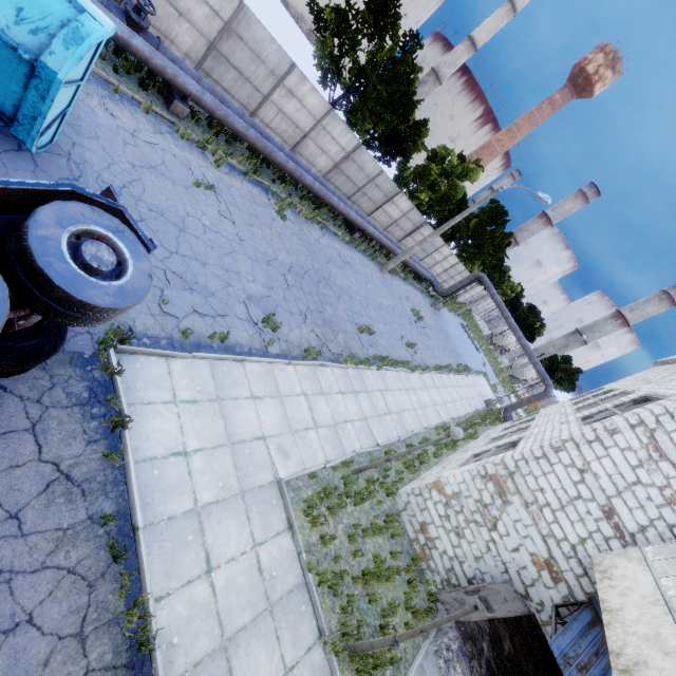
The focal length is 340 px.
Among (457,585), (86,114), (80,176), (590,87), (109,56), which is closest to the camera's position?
(80,176)

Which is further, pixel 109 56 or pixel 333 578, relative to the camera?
pixel 109 56

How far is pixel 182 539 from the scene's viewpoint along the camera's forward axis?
18.1 feet

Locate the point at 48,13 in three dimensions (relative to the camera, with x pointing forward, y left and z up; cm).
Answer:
(535, 459, 514)

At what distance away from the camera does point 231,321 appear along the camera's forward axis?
9055mm

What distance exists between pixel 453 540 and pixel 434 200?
30.0m

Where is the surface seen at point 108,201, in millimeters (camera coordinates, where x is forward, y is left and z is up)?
(3992, 2713, 1616)

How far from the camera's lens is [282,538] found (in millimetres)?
7012

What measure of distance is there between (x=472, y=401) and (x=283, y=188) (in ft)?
67.4

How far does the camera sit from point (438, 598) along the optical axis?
9469 mm

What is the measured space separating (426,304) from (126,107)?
25.4 meters

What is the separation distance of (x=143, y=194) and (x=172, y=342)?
4372mm

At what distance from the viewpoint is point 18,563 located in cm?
402

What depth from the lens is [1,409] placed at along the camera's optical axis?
4.57 m

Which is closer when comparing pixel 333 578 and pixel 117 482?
pixel 117 482

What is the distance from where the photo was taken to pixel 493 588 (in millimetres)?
8758

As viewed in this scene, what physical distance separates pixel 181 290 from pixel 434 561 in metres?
10.5

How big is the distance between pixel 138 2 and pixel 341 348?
12.2 m

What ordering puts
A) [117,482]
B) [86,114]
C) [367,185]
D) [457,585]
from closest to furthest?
1. [117,482]
2. [86,114]
3. [457,585]
4. [367,185]

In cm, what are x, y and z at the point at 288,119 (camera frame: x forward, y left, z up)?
(1680, 244, 1084)

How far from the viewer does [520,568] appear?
8953 millimetres

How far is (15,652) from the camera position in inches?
145

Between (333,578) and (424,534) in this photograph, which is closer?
(333,578)
